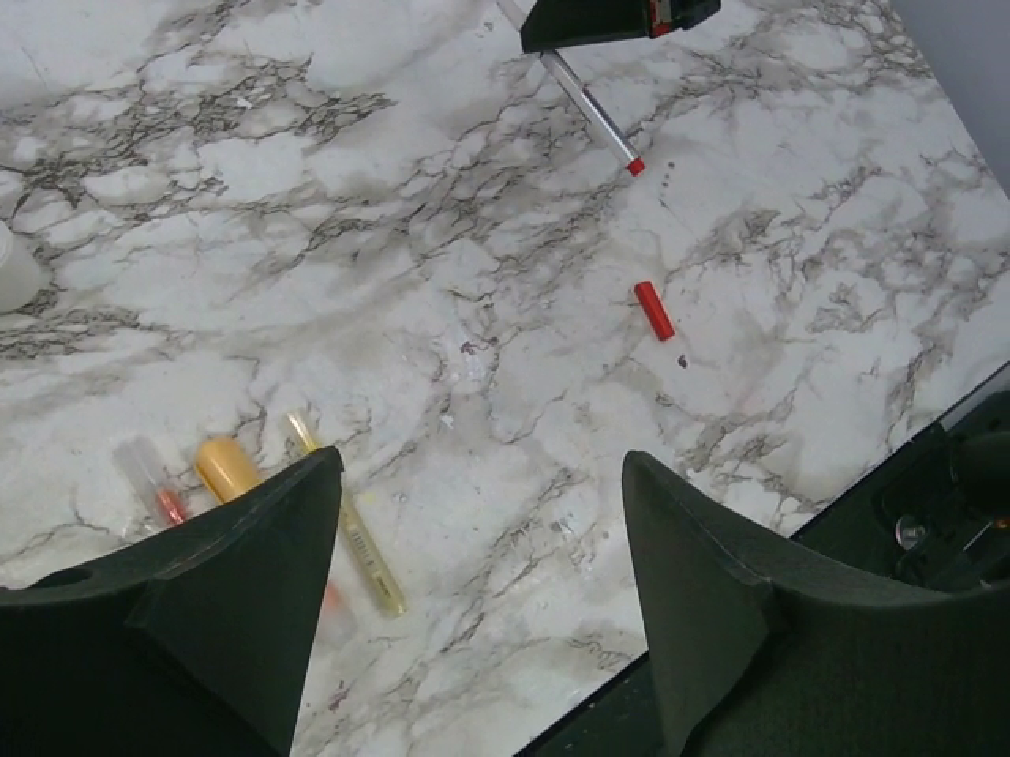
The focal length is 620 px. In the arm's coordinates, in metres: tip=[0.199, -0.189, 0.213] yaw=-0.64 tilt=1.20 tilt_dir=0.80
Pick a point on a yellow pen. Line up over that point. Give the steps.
Yellow pen: pixel (373, 566)
Going straight down, the gripper lands at: (373, 527)
Error right in the image ≈ 0.001 m
Error up in the image ≈ -0.021 m
Image right, in the arm's axes = (cos(yaw), sin(yaw)) = (cos(-0.64), sin(-0.64)) = (0.802, -0.597)
Image up, in the arm's axes = (-sin(yaw), cos(yaw)) = (0.597, 0.802)
Move = error right · image right + error up · image up = 0.001 · (0.802, -0.597) + (-0.021) · (0.597, 0.802) = (-0.012, -0.017) m
Target = tip + move = (0.199, -0.189) + (-0.012, -0.017) = (0.187, -0.206) m
Length of the move = √((-0.012)² + (-0.017)²) = 0.021 m
Lined up before the move (within 0.02 m)? 0.021 ≥ 0.02, so no
